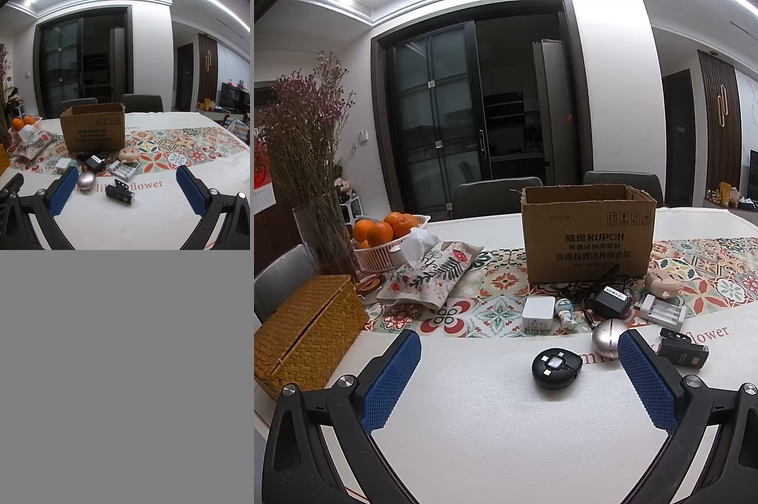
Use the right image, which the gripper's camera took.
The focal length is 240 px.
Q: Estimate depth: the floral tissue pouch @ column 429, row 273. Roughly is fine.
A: Looks like 400 millimetres.
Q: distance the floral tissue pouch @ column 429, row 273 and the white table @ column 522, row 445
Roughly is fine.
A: Around 308 millimetres, point to point.
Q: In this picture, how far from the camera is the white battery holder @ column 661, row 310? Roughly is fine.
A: Somewhere near 306 millimetres.
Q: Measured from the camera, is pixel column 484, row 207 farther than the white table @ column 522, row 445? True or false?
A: true
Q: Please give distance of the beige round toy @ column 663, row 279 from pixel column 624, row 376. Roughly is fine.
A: Approximately 185 millimetres.
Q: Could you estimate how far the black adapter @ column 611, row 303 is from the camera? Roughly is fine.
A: Close to 314 millimetres.
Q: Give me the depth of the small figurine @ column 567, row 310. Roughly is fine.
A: Around 329 millimetres.
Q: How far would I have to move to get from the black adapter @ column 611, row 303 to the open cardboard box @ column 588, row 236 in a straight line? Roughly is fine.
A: Close to 115 millimetres.
